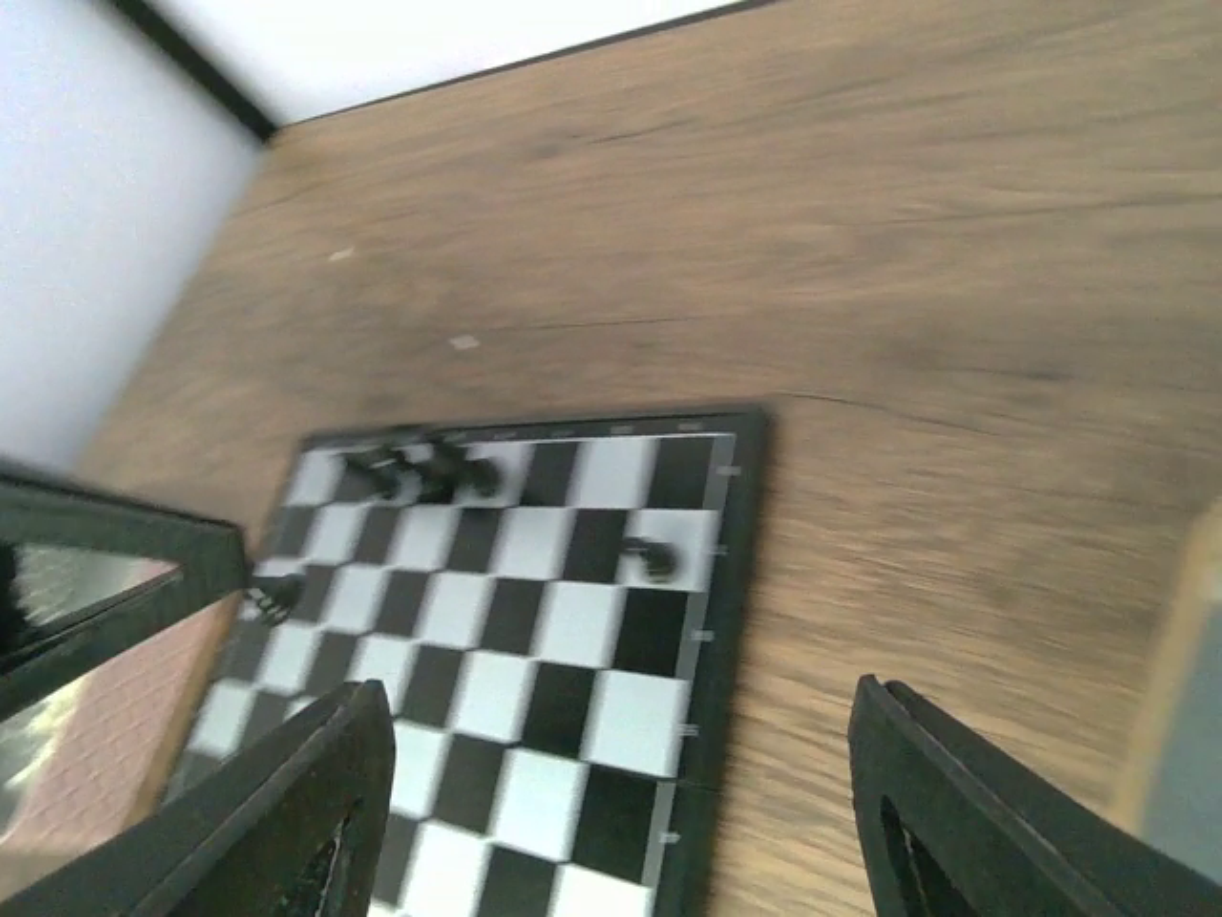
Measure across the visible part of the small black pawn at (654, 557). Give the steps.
True size ≈ 2.0 cm
Edge pixels: (635, 538), (672, 575)
Apparent size = √((672 - 635)² + (575 - 538)²) = 52 px
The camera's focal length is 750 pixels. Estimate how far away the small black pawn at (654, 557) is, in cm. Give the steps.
Distance = focal length × true size / apparent size = 750 × 2.0 / 52 = 28.8 cm
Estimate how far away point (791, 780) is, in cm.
24.0
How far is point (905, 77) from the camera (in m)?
0.353
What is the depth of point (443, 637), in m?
0.315
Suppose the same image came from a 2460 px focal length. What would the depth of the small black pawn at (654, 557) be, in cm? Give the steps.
Distance = focal length × true size / apparent size = 2460 × 2.0 / 52 = 94.6 cm
